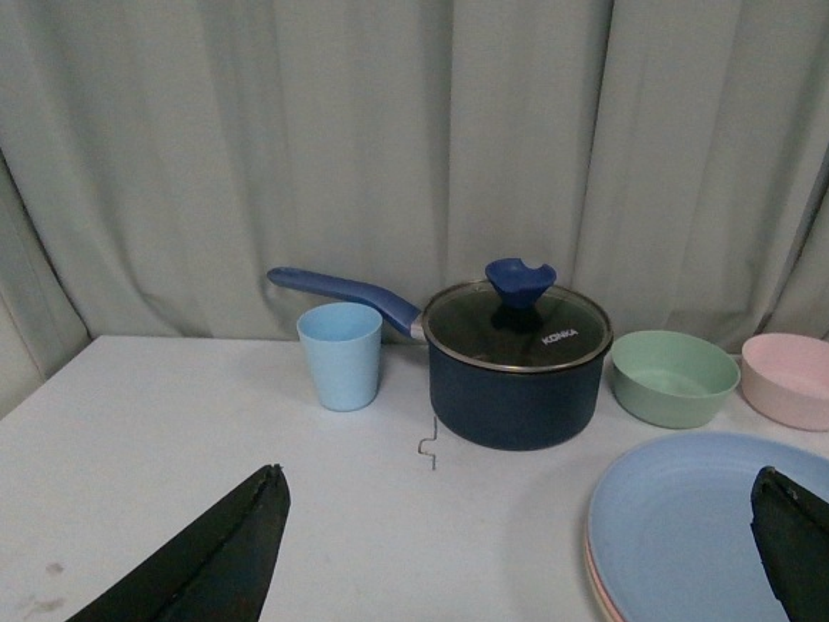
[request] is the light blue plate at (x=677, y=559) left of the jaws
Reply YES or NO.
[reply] NO
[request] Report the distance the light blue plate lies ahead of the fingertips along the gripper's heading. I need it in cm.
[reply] about 18.8 cm
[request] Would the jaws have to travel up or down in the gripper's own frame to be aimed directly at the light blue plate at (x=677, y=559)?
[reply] down
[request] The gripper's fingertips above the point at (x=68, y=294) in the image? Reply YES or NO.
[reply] NO
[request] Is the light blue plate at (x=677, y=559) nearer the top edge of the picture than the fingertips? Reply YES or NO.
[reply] NO
